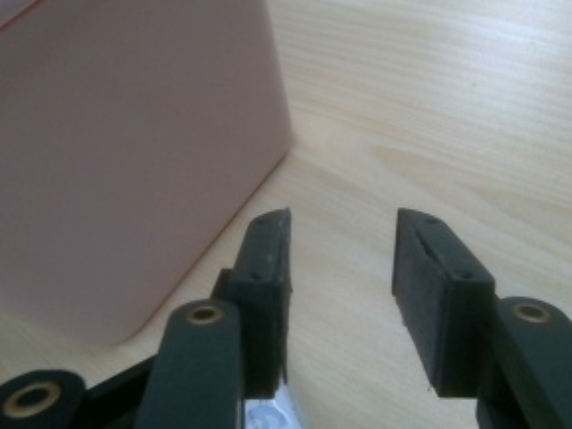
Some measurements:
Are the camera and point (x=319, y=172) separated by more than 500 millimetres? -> no
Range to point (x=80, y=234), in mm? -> about 142 millimetres
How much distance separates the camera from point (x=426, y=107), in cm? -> about 23.1 centimetres
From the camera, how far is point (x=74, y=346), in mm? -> about 192 millimetres
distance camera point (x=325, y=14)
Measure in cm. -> about 28.9 centimetres
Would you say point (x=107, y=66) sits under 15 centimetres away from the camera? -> yes
